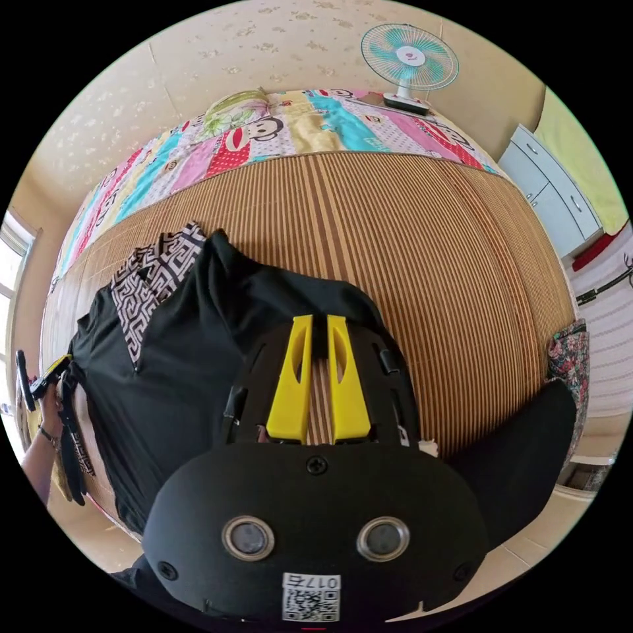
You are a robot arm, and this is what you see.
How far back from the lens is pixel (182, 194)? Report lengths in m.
It's about 0.257 metres away.
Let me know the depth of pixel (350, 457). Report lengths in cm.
Estimated at 4.6 centimetres.
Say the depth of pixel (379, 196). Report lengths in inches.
Somewhere near 8.7 inches.
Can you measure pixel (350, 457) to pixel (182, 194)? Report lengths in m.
I'd say 0.457 metres.
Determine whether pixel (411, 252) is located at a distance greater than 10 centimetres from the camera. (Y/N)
Y
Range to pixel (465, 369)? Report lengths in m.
Maybe 0.167 metres.
